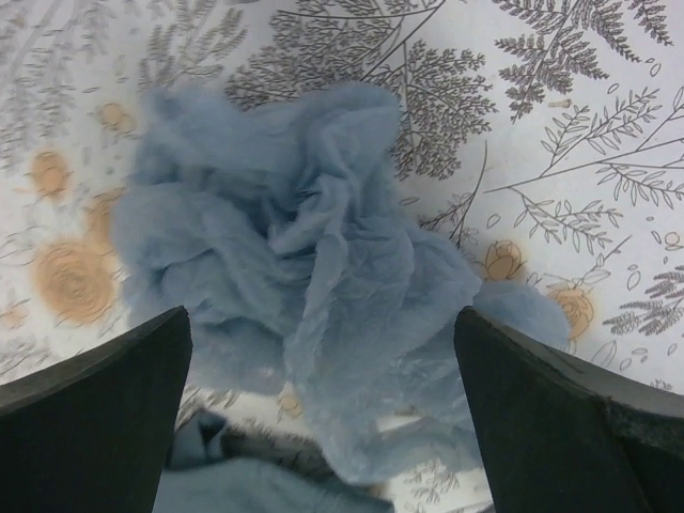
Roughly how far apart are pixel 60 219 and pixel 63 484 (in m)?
0.186

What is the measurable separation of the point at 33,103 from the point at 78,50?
0.112 feet

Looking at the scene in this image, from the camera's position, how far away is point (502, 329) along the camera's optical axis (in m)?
0.120

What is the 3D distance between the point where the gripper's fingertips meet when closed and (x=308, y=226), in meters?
0.036

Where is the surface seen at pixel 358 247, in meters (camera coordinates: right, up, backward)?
(0.006, 0.003, -0.172)

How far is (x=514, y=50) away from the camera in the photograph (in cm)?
19.4

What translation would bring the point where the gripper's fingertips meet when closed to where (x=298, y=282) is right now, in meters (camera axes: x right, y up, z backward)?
(-0.010, 0.010, -0.026)

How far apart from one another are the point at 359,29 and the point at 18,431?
0.187 metres

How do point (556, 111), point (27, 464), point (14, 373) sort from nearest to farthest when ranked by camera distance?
point (27, 464) < point (556, 111) < point (14, 373)

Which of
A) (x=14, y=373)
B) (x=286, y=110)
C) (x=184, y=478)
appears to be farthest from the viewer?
(x=14, y=373)

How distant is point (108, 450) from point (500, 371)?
88 mm

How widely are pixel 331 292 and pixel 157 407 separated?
0.075 meters

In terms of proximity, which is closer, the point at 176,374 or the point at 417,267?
the point at 176,374

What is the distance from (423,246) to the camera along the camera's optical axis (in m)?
0.185

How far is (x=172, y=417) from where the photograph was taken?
0.419ft

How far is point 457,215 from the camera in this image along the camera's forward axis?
0.697 ft

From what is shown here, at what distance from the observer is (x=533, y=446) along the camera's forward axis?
3.68 inches

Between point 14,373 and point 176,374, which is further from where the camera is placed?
point 14,373

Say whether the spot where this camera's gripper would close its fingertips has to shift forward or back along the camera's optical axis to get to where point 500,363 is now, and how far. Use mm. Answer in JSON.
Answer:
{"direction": "back", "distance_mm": 38}

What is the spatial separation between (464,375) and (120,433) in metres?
0.095

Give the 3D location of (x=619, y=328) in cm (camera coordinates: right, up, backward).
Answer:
(13.1, -3.4, -22.1)

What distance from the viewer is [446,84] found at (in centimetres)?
19.9

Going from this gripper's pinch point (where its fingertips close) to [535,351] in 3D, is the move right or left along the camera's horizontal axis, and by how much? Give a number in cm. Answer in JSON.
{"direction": "right", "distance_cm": 5.0}

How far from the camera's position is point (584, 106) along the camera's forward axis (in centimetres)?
19.8

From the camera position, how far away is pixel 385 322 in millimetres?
177

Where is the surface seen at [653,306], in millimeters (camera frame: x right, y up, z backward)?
(144, -23, -217)

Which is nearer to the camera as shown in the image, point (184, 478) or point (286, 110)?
point (286, 110)
